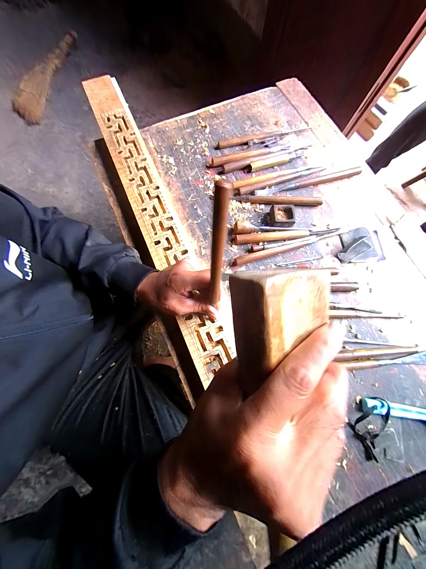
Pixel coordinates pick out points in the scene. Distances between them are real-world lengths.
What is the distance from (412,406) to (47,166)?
169.6 centimetres

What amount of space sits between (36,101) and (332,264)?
178.1 centimetres

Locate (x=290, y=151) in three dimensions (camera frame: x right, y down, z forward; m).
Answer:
(0.194, -0.334, 0.468)

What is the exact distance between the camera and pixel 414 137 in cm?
75.4

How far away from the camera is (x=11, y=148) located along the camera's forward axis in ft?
3.461

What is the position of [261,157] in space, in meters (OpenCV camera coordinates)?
(0.118, -0.309, 0.456)

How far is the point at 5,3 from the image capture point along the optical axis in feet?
4.589

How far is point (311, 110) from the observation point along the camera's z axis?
0.509m

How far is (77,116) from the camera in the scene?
3.666 feet

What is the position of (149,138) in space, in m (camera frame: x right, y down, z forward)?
(-0.161, -0.373, 0.475)

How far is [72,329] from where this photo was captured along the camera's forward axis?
28.2 cm

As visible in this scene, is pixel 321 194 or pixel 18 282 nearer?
pixel 18 282

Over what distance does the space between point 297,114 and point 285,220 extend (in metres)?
0.340

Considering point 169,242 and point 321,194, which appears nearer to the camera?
point 169,242

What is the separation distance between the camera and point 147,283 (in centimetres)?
29.2

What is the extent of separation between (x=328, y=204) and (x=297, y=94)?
371 mm

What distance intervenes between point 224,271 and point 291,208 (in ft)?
0.665

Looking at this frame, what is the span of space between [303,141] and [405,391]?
0.595 meters

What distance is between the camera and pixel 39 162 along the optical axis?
3.438ft

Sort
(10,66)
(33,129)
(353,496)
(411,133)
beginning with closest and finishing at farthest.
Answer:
1. (353,496)
2. (411,133)
3. (33,129)
4. (10,66)

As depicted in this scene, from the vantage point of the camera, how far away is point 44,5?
1352 millimetres

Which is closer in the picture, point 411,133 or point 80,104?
point 411,133

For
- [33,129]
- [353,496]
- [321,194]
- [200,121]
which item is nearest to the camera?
[353,496]
